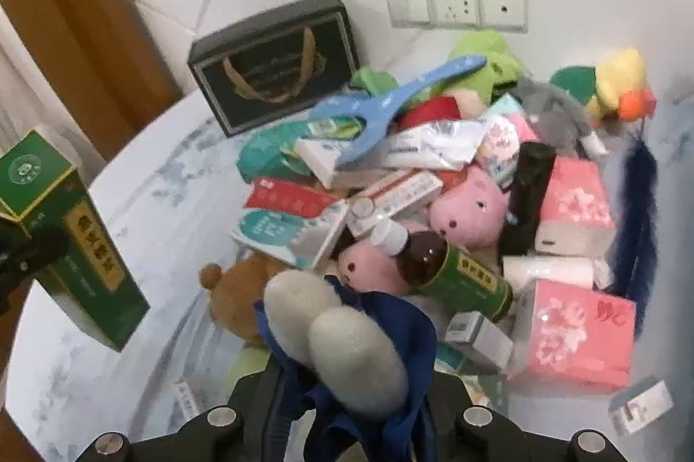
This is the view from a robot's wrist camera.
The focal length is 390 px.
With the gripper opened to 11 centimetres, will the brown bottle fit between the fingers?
Yes.
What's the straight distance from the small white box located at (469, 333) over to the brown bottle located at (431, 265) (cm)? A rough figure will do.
Roughly 7 centimetres.
